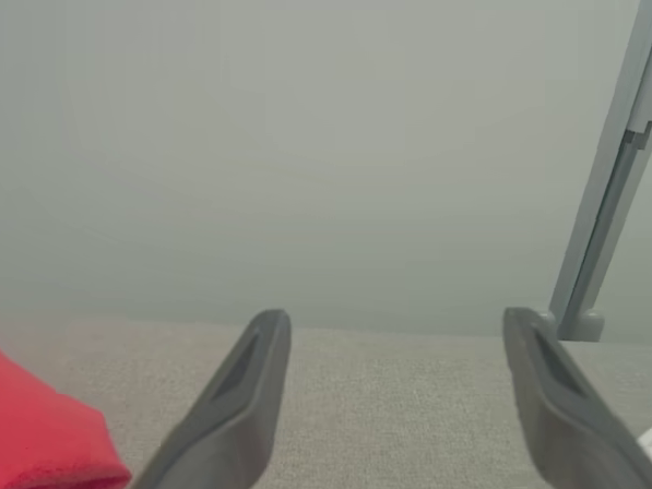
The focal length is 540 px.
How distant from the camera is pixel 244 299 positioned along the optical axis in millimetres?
658

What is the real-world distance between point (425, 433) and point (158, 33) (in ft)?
1.472

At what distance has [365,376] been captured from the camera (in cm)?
33.9

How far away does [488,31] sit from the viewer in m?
0.539

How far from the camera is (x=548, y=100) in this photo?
56.7 cm

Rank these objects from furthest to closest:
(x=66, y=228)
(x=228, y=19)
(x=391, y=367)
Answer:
(x=66, y=228) → (x=228, y=19) → (x=391, y=367)

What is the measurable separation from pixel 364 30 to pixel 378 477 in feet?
1.420

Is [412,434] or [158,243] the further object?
[158,243]

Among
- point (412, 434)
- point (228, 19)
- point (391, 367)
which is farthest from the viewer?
point (228, 19)

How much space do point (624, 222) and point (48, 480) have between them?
0.654m

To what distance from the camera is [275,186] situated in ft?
1.980

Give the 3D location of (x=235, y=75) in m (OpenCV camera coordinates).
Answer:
(-0.086, -0.165, 0.558)

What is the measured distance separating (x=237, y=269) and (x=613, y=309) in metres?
0.495

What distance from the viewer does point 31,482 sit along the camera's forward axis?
16.3 centimetres

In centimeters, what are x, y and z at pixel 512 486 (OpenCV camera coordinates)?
(9.2, 12.1, 24.8)

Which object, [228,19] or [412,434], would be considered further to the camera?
[228,19]

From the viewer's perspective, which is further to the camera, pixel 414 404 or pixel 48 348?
pixel 48 348

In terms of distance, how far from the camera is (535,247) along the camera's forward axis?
2.087 feet

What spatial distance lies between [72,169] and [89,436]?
45.8 centimetres

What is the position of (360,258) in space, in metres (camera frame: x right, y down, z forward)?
(0.043, 0.017, 0.640)

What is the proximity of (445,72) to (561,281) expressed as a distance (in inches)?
12.02

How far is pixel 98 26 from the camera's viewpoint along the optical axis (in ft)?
1.775

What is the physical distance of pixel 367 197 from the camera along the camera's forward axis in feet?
1.999
